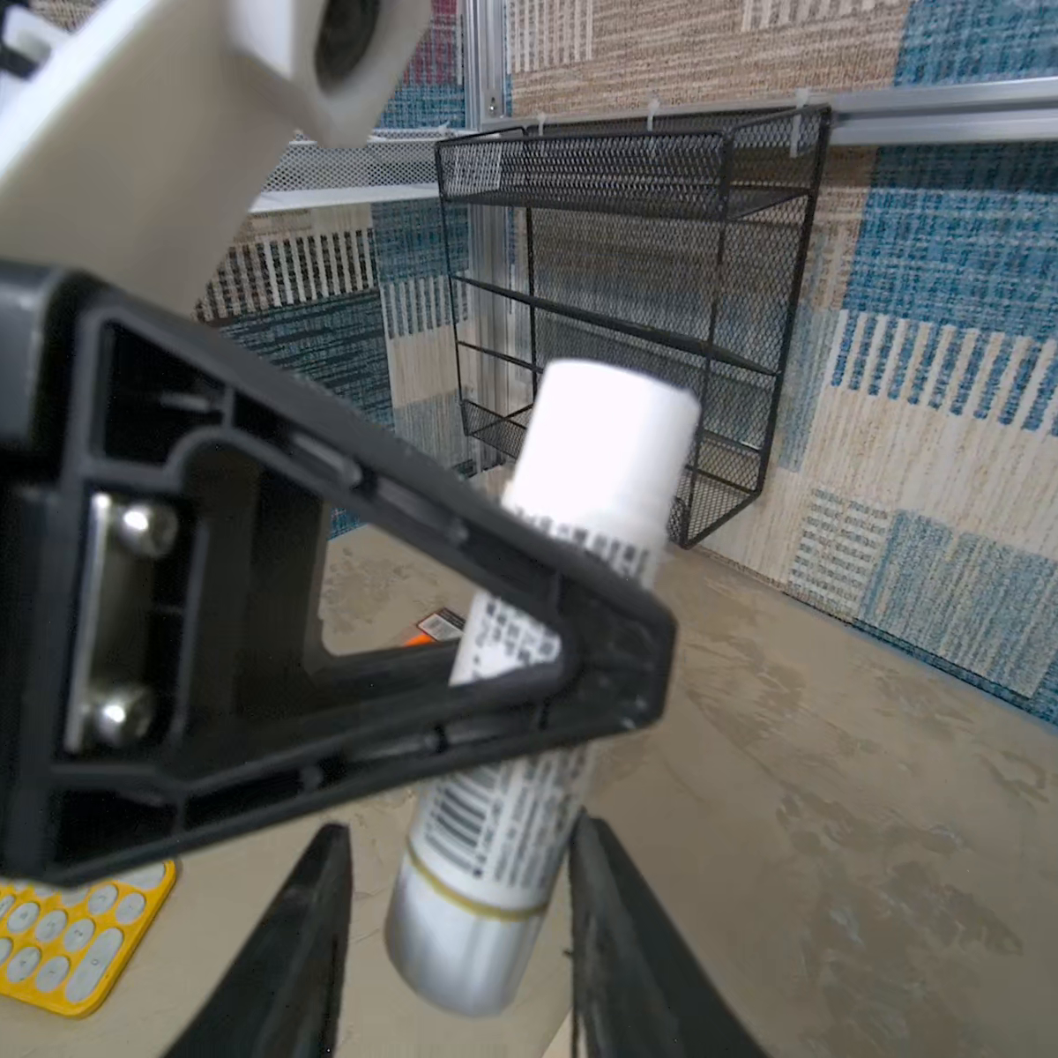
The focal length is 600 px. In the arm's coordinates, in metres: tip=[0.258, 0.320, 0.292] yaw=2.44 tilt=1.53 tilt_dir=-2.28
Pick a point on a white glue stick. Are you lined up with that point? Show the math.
White glue stick: pixel (610, 431)
Spot straight below the gripper: (456, 862)
Offset right in the picture ~ 0.024 m
Offset up in the picture ~ 0.019 m
Picture right, in the arm's axes = (cos(yaw), sin(yaw)) = (cos(2.44), sin(2.44)) = (-0.764, 0.645)
Picture up, in the arm's axes = (-sin(yaw), cos(yaw)) = (-0.645, -0.764)
Move = offset right * picture right + offset up * picture up = 0.024 * (-0.764, 0.645) + 0.019 * (-0.645, -0.764) = (-0.031, 0.001) m
Target = tip + move = (0.258, 0.320) + (-0.031, 0.001) = (0.227, 0.321) m
Distance to move = sqrt((-0.031)**2 + 0.001**2) = 0.031 m
Lined up (within 0.02 m)? 0.031 >= 0.02, so no
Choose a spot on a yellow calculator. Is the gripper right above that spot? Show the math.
Yellow calculator: pixel (34, 942)
Spot straight below the gripper: (456, 862)
Offset right in the picture ~ -0.258 m
Offset up in the picture ~ 0.138 m, after correcting for the viewing angle (in raw pixels, the point is below the landing spot)
Picture right, in the arm's axes = (cos(yaw), sin(yaw)) = (cos(2.44), sin(2.44)) = (-0.764, 0.645)
Picture up, in the arm's axes = (-sin(yaw), cos(yaw)) = (-0.645, -0.764)
Move = offset right * picture right + offset up * picture up = -0.258 * (-0.764, 0.645) + 0.138 * (-0.645, -0.764) = (0.108, -0.272) m
Target = tip + move = (0.258, 0.320) + (0.108, -0.272) = (0.366, 0.048) m
Distance to move = sqrt(0.108**2 + (-0.272)**2) = 0.293 m
Lined up (within 0.02 m)? 0.293 >= 0.02, so no
